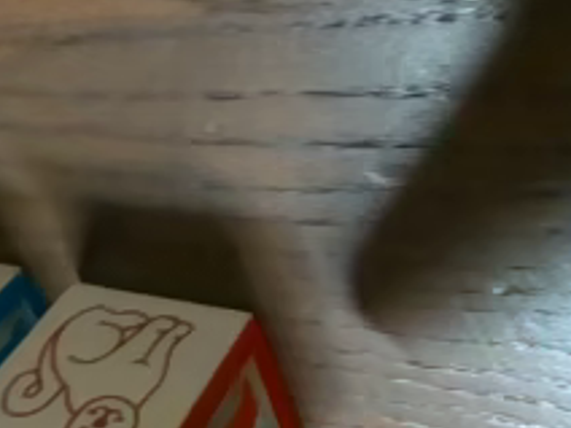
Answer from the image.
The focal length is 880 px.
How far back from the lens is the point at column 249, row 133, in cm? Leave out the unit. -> 9.3
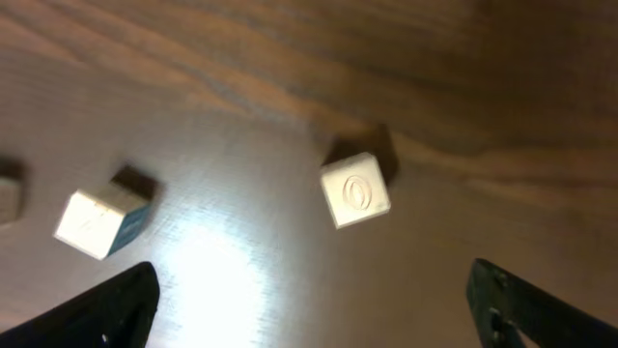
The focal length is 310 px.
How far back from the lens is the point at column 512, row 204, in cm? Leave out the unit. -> 19.7
